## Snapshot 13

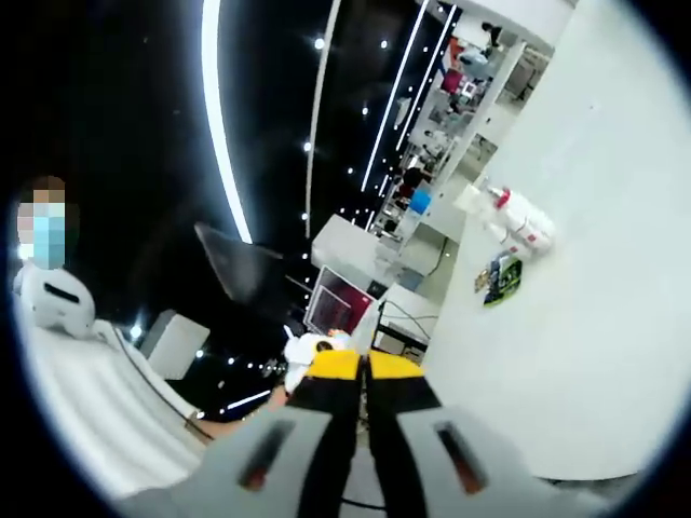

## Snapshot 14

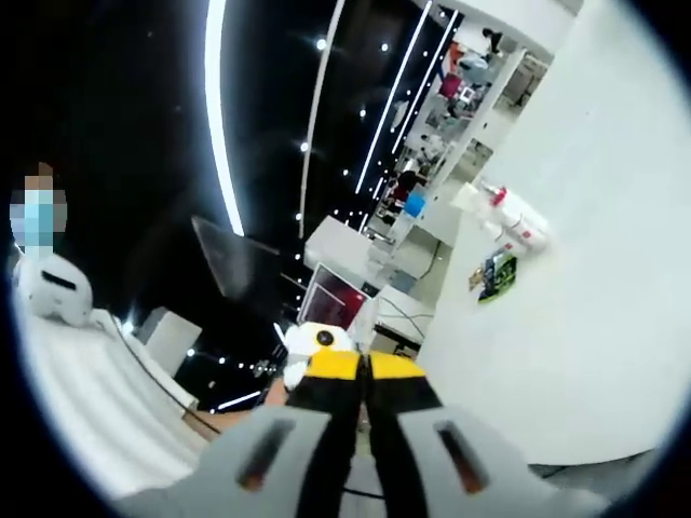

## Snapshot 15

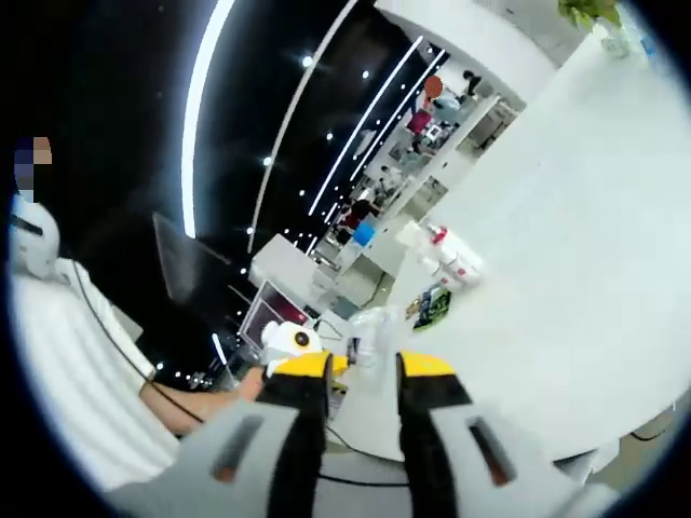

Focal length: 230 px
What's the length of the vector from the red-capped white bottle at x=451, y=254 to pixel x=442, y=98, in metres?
approximately 4.18 m
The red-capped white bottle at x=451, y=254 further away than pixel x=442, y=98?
no
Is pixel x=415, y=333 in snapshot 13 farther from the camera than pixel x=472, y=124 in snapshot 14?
no
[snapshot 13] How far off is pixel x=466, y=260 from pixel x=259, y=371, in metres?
approximately 5.64 m
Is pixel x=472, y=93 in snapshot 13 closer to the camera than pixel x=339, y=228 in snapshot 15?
yes
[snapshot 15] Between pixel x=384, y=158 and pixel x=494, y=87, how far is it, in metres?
approximately 3.51 m
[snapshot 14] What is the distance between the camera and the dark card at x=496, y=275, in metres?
approximately 0.44 m
